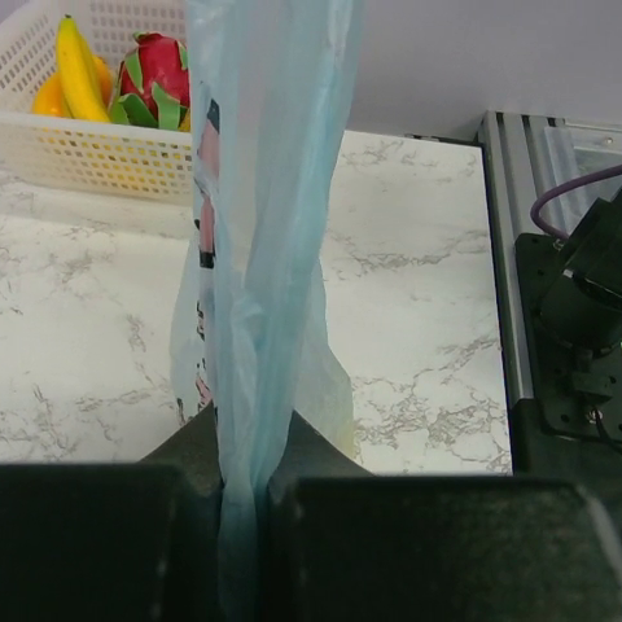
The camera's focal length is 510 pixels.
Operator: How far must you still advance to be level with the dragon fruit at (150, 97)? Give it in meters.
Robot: approx. 0.380 m
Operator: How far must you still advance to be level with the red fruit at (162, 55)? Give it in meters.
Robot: approx. 0.424 m
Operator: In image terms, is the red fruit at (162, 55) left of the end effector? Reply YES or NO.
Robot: YES
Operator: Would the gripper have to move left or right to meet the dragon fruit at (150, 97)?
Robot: left
